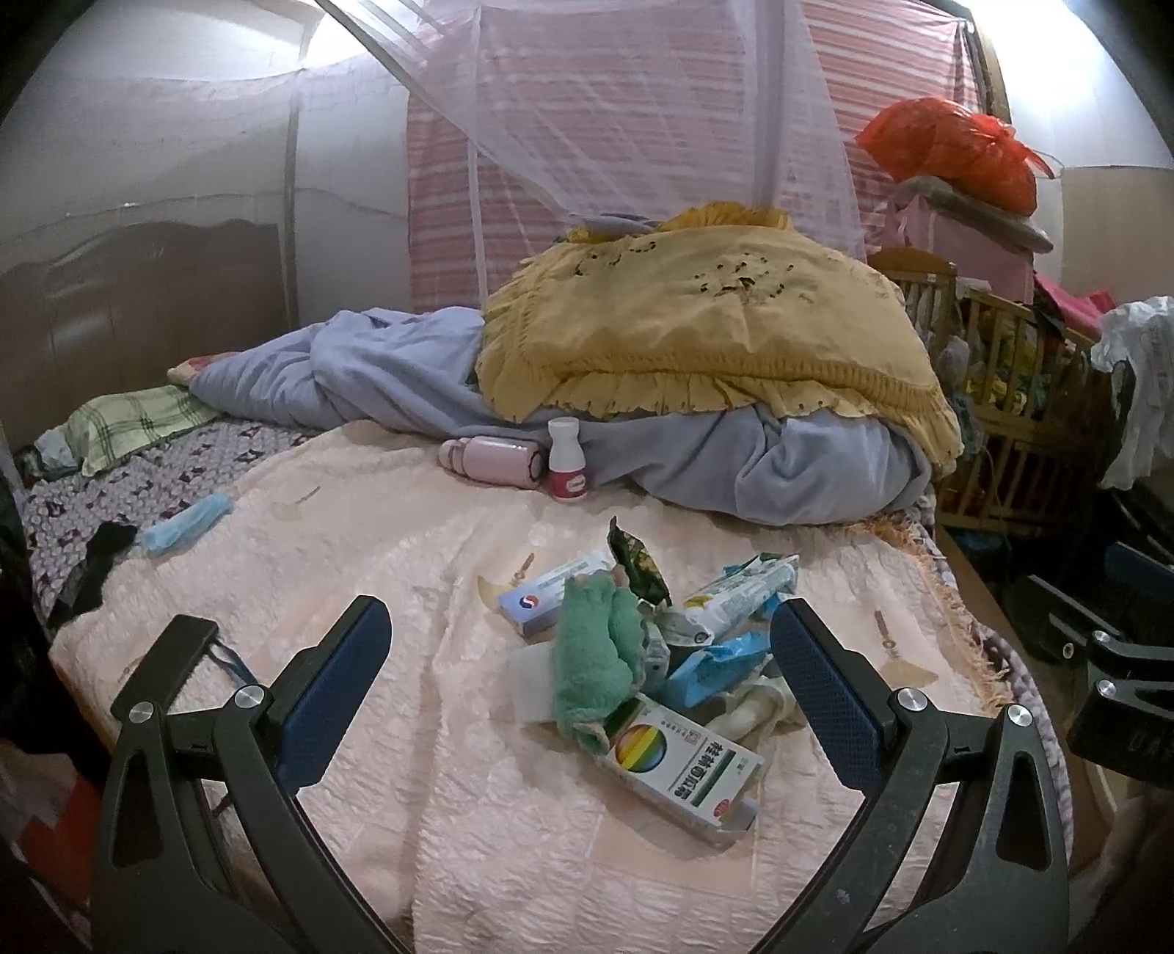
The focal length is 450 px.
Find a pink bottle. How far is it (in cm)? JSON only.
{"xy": [492, 459], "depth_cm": 62.3}
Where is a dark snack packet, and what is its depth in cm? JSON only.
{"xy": [639, 562], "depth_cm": 36.7}
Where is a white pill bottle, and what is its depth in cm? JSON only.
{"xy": [567, 470], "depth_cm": 59.2}
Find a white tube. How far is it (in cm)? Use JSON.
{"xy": [738, 591], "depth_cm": 32.9}
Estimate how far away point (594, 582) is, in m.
0.333
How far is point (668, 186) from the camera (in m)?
0.578
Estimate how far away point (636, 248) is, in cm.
61.4
